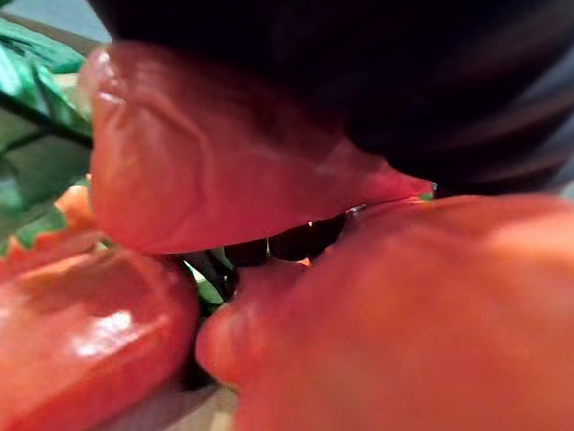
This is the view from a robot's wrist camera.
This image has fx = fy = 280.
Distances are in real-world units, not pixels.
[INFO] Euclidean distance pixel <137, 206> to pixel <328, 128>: 6 cm
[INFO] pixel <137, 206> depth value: 8 cm
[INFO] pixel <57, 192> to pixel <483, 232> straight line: 14 cm
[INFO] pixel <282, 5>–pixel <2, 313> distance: 12 cm
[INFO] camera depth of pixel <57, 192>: 10 cm
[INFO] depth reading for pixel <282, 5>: 7 cm
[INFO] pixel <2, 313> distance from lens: 9 cm
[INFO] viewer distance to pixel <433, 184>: 9 cm
